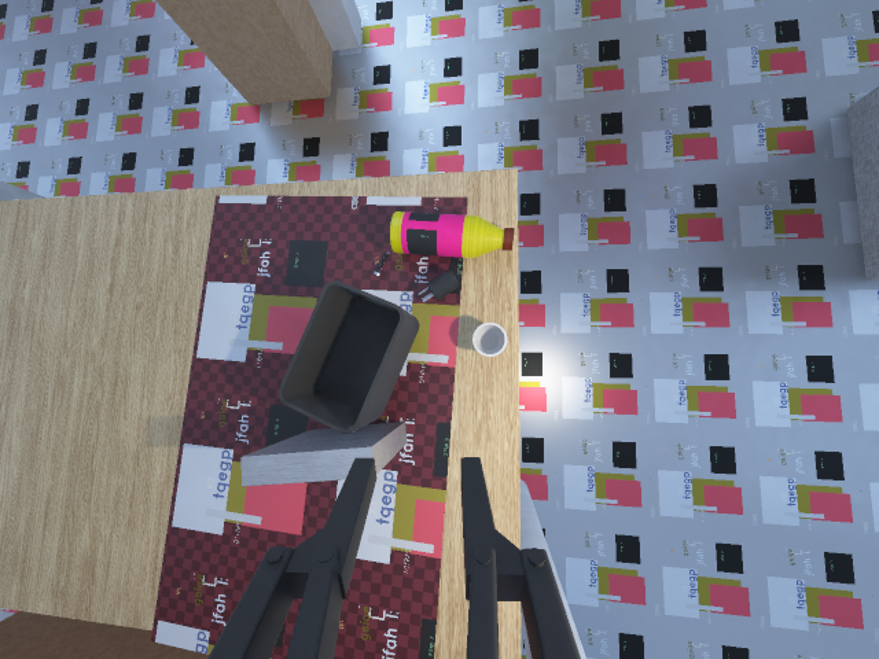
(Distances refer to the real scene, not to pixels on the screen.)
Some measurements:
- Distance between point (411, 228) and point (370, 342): 17.4 cm
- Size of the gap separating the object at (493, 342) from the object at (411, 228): 9.4 cm
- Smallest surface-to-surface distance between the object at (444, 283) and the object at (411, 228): 1.7 cm
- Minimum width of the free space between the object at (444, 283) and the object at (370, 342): 2.4 cm
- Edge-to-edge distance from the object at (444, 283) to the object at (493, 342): 6.7 cm
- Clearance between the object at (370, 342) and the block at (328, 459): 0.6 cm
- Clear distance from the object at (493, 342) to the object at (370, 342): 8.2 cm
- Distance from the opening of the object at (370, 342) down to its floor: 8.9 cm
